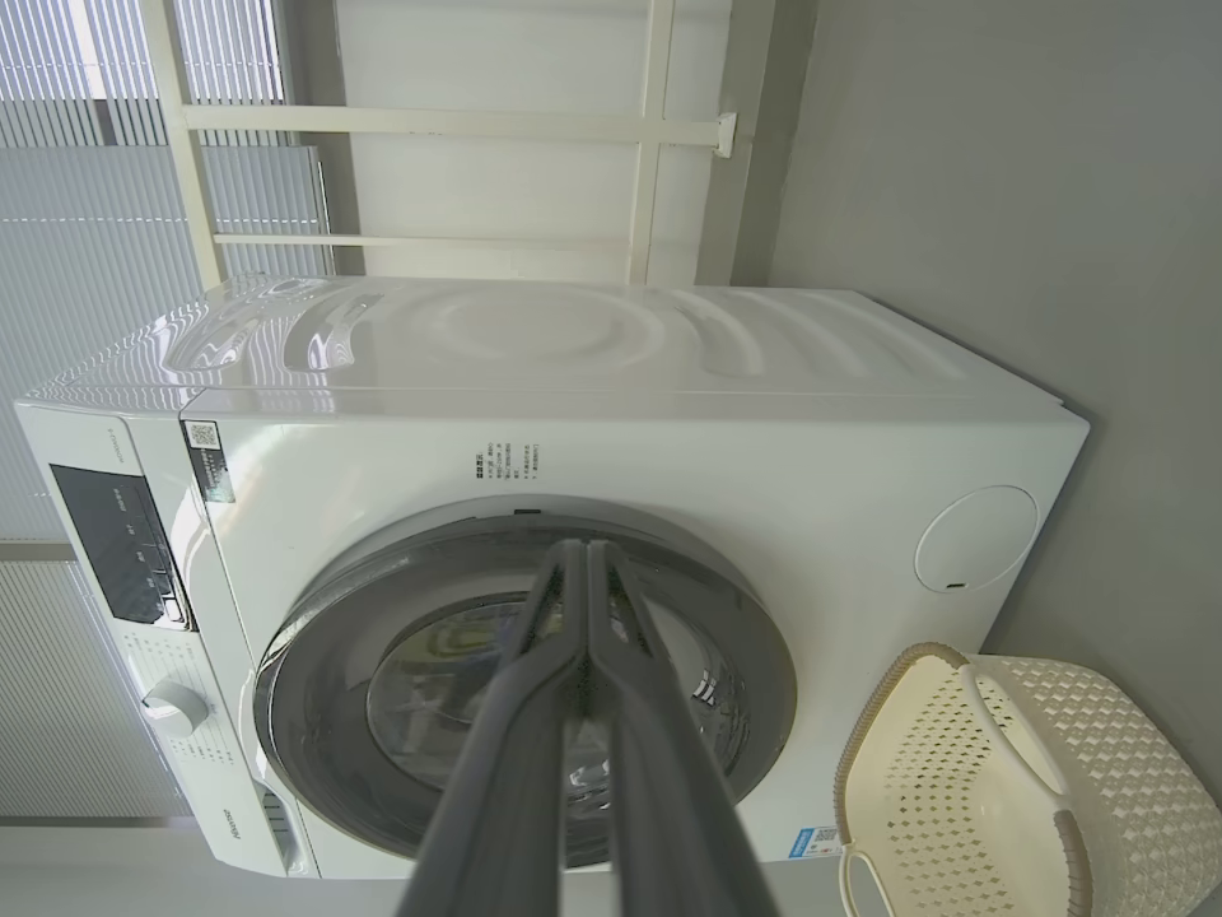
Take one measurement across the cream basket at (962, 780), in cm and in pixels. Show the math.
Actual span ≈ 28.7 cm
Opposite edges: (835, 780), (1197, 780)
Span in the image = 1197 - 835 = 362 px
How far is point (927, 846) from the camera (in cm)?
58.0
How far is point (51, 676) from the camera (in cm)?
154.6
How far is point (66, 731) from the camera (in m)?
1.643
